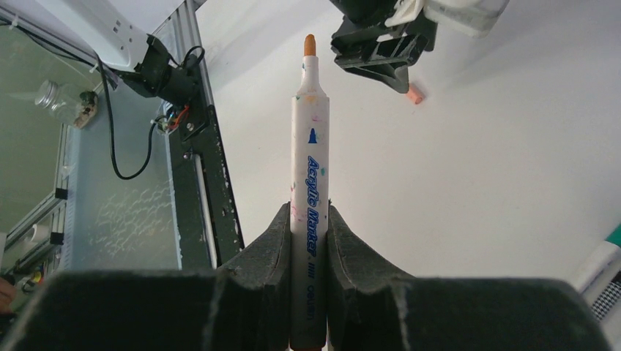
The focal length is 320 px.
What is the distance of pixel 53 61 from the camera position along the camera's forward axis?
2.558ft

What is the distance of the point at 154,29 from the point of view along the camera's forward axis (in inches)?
31.41

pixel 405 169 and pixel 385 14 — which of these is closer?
pixel 385 14

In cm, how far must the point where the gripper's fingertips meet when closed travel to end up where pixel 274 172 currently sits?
30.7

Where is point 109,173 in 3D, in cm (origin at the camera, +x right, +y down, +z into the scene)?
(-45.6, -0.4, 70.1)

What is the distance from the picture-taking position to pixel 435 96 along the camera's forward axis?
1.178 feet

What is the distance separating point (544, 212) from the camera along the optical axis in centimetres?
27.4

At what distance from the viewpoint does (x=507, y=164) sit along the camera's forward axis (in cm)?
30.0

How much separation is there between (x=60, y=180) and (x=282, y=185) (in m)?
0.742

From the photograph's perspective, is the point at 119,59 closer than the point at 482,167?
No

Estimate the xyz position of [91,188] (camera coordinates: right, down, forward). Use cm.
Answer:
(-51.6, 3.0, 72.8)

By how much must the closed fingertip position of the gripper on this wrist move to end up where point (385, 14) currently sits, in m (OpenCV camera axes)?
(0.053, -0.132, 0.075)

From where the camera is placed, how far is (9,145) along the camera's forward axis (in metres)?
1.300

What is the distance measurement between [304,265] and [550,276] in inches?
10.26

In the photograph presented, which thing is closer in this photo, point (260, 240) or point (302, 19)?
point (260, 240)

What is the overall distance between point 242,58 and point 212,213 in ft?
0.936

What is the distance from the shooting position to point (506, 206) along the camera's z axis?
29.1 centimetres

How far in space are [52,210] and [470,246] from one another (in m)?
0.944

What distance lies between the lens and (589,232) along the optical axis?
10.04 inches

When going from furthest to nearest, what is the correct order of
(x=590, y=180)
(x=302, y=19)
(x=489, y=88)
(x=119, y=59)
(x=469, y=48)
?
(x=302, y=19)
(x=119, y=59)
(x=469, y=48)
(x=489, y=88)
(x=590, y=180)

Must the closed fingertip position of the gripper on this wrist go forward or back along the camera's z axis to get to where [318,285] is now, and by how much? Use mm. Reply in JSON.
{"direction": "back", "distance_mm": 48}

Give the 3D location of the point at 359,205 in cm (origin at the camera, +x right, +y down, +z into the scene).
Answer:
(5.4, 3.5, 36.9)

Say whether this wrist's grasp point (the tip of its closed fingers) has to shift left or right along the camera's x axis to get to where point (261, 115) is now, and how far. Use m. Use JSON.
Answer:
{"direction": "left", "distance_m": 0.080}

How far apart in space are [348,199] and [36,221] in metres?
0.872

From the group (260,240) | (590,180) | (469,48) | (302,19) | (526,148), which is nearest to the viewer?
(260,240)

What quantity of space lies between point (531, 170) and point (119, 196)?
70.3 centimetres

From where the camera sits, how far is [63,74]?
808 mm
